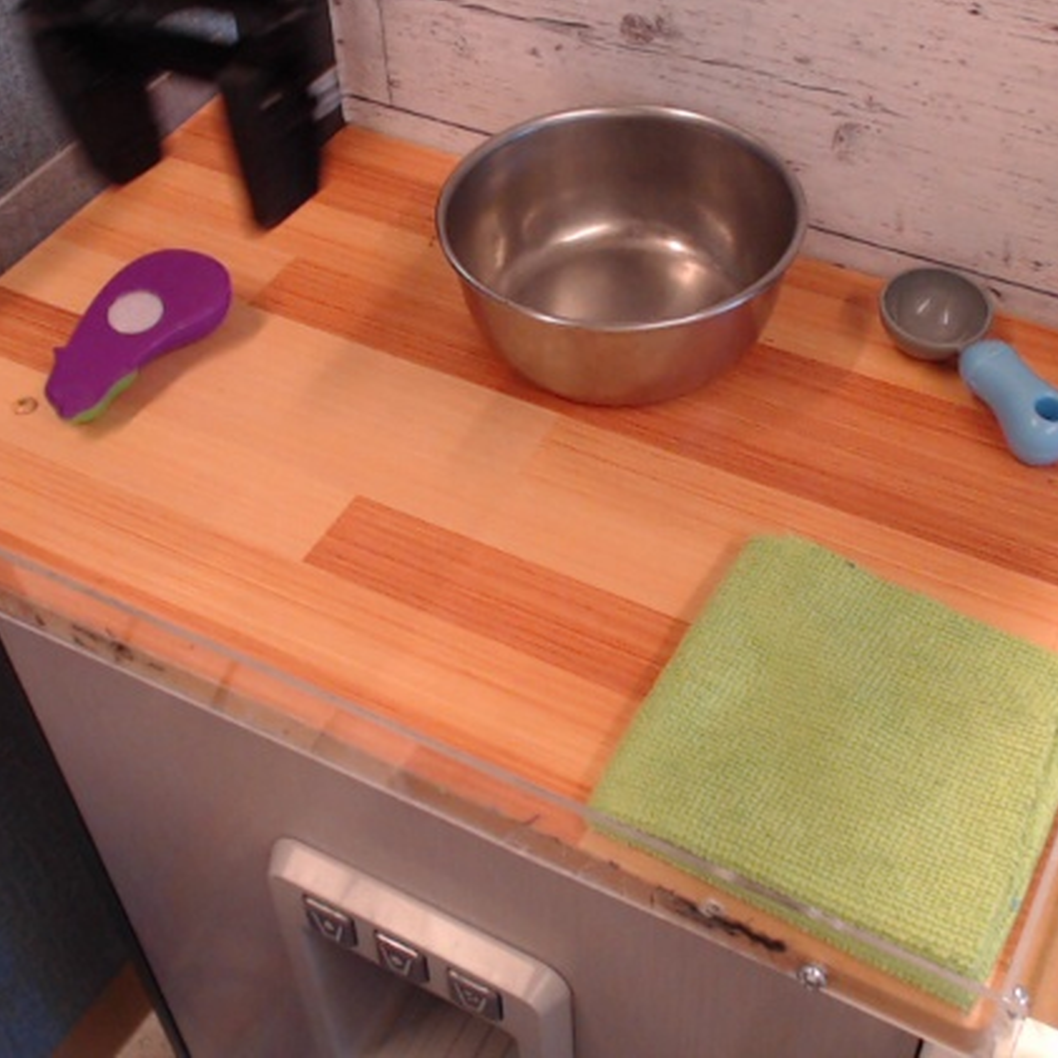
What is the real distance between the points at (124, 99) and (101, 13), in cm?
2.7
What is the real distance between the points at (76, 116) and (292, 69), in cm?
7.7
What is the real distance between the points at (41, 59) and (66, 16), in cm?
1.4
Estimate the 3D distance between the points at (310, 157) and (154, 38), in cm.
5.0
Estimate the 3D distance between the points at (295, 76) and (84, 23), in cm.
7.1
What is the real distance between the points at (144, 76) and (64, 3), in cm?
3.3
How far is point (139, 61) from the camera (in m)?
0.408
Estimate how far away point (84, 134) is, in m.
0.426
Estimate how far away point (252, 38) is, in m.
0.381
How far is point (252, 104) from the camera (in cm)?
38.1
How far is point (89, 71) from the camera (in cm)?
41.7
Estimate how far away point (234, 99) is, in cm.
38.3
